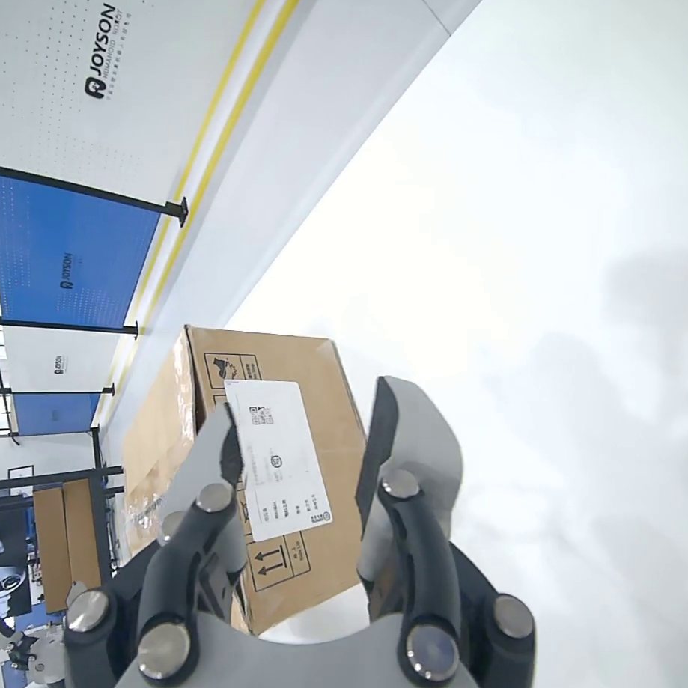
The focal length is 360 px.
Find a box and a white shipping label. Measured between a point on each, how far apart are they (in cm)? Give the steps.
Box: at (314, 562), depth ≈ 29.0 cm
White shipping label: at (284, 491), depth ≈ 29.9 cm
Offset in the image plane ≈ 6.0 cm
Depth offset = 29.9 - 29.0 = 0.9 cm
Straight-line distance = √(offset in the image plane² + depth offset²) = √(6.0² + 0.9²) = 6.1 cm
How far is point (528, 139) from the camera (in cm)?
23.7
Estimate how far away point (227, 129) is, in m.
1.74
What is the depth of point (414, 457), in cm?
9.2
